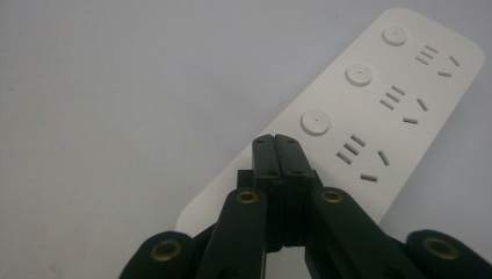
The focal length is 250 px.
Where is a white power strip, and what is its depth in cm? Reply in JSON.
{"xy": [364, 119], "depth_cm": 13.9}
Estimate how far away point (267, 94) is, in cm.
18.3
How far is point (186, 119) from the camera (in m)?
0.172
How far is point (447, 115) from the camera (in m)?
0.140
